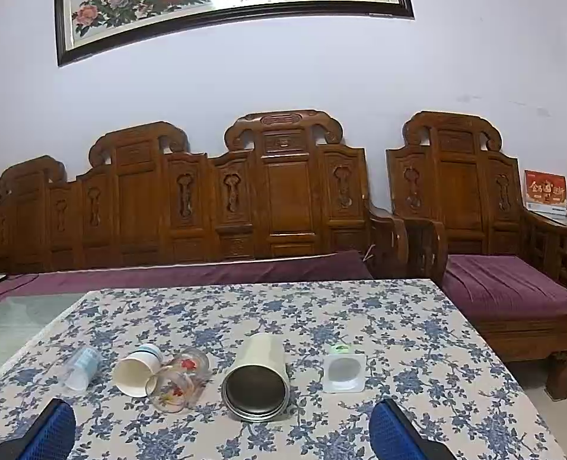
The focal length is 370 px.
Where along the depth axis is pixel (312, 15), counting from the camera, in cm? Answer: 154.7 cm.
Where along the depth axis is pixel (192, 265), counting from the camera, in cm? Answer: 154.5 cm.
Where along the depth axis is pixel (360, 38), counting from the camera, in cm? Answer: 155.9 cm.
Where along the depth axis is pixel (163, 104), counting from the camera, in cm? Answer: 165.0 cm.
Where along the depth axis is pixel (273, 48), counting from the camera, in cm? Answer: 158.6 cm.
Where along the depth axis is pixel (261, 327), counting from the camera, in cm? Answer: 72.7 cm.
